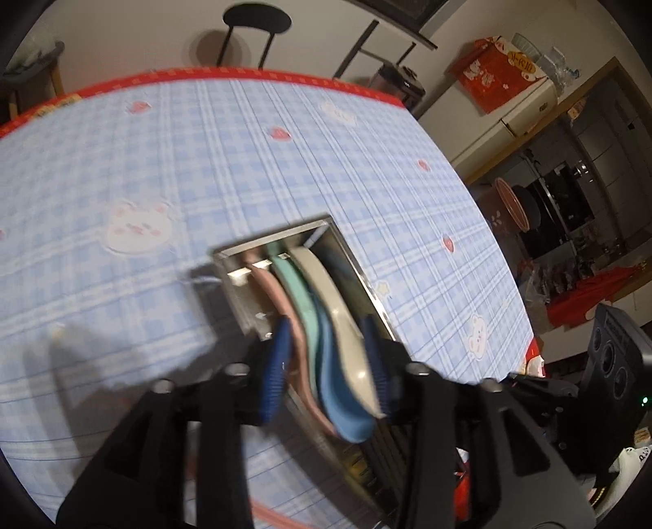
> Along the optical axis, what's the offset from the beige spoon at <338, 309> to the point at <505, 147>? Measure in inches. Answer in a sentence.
Measured from the camera, the point at <505, 147> sits behind the beige spoon at <338, 309> by 47.8 in.
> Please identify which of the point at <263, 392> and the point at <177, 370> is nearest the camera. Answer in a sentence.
The nearer to the camera, of the point at <263, 392> and the point at <177, 370>, is the point at <263, 392>.
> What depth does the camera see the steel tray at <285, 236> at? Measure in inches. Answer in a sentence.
Measured from the camera, the steel tray at <285, 236> is 6.7 in away.
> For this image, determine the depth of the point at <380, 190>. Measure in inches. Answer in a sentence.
The depth at the point at <380, 190> is 12.1 in.
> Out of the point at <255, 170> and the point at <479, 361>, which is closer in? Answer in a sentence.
Comparing the point at <255, 170> with the point at <479, 361>, the nearer to the camera is the point at <255, 170>.
